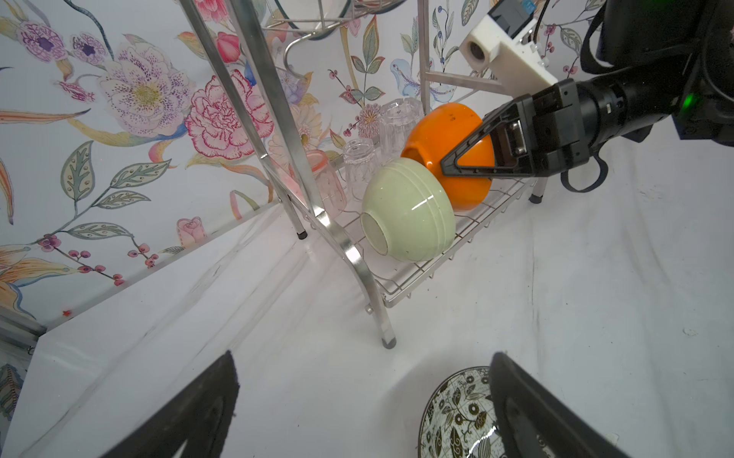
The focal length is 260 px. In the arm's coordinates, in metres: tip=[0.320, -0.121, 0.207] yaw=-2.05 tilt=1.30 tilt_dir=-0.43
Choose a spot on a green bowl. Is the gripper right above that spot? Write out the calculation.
Green bowl: pixel (409, 210)
Going straight down, the gripper lands: below the picture
Offset right in the picture ≈ 0.036 m
Offset up in the picture ≈ 0.155 m
Picture right, in the arm's axes = (cos(yaw), sin(yaw)) = (cos(-2.05), sin(-2.05)) = (-0.461, -0.887)
Picture up, in the arm's axes = (-sin(yaw), cos(yaw)) = (0.887, -0.461)
Move = offset right × picture right + offset up × picture up = 0.036 × (-0.461, -0.887) + 0.155 × (0.887, -0.461) = (0.121, -0.103) m
Goal = tip + move = (0.320, -0.121) + (0.121, -0.103) = (0.441, -0.224) m
Distance to move = √(0.121² + (-0.103)²) = 0.159 m
Lined up (within 0.02 m)? 0.159 ≥ 0.02, so no
